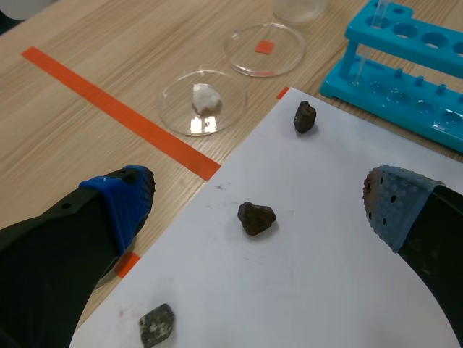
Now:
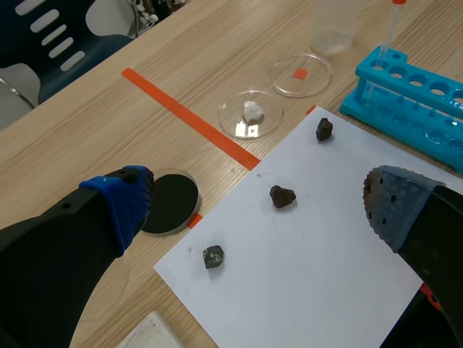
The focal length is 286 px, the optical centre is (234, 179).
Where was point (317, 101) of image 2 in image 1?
[289, 81]
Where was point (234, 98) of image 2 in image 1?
[179, 81]
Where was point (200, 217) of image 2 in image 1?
[136, 257]
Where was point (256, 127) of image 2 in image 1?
[212, 119]
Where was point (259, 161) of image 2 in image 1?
[218, 166]
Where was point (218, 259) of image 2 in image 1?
[164, 330]
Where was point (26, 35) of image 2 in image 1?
out of view
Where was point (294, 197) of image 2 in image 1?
[274, 218]
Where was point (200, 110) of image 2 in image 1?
[133, 99]
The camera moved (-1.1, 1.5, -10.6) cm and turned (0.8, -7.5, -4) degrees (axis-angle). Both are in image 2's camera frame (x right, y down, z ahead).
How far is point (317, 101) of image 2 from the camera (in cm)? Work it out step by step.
Same point in image 1: (289, 81)
Lens distortion: small
With the camera's turn undone = (289, 81) rotated by (-0.8, 7.5, 4) degrees = (336, 88)
Shift in x = 336 - 317 = 19 px
Pixels from centre = 336 - 234 = 102 px
Depth = (focal length * move right - pixels from centre * move ahead) / shift = (286 * (-1.1) - 102 * (-10.6)) / 19 = (-314.6 - (-1081.2)) / 19 = 766.6 / 19 = 40.3 cm
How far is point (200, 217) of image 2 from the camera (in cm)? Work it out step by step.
Same point in image 1: (136, 257)
Lens distortion: small
With the camera's turn undone = (136, 257) rotated by (-0.8, 7.5, 4) degrees = (171, 253)
Shift in y = 253 - 217 = 36 px
Pixels from centre = 253 - 179 = 74 px
Depth = (focal length * move down - pixels from centre * move ahead) / shift = (286 * 1.5 - 74 * (-10.6)) / 36 = (429 - (-784.4)) / 36 = 1213.4 / 36 = 33.7 cm
